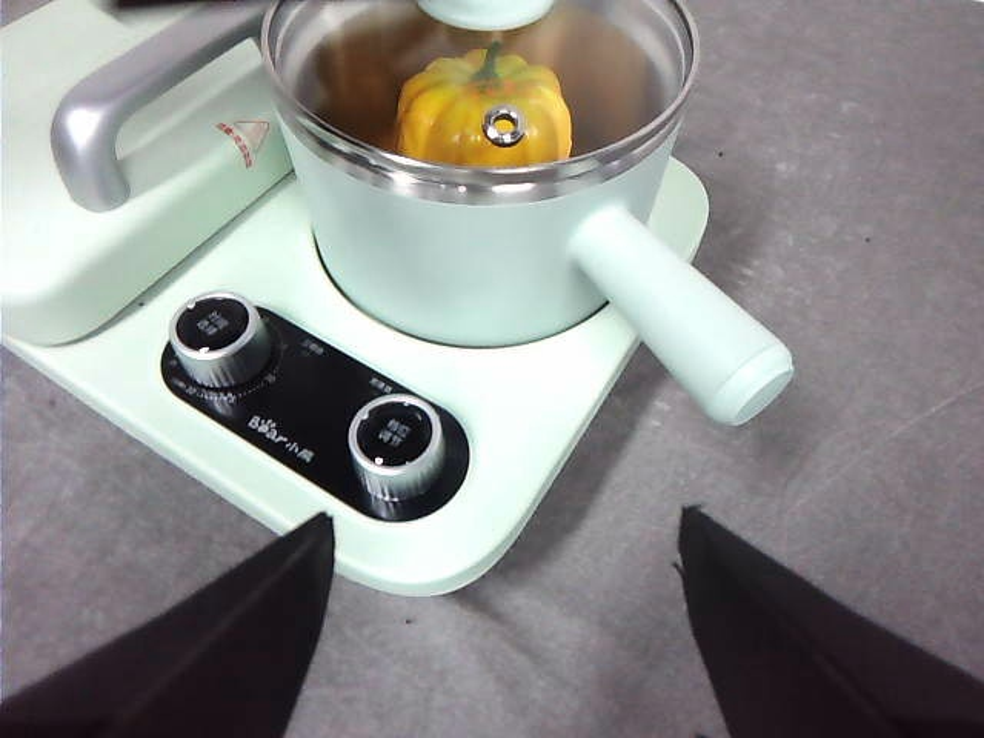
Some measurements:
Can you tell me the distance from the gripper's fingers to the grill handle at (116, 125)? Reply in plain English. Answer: My estimate: 237 mm.
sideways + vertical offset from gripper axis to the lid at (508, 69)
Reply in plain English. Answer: It's 1 mm to the right and 83 mm up in the gripper's frame.
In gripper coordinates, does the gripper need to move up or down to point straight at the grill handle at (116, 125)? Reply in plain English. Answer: Move the gripper up.
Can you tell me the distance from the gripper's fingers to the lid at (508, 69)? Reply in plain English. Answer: My estimate: 248 mm.
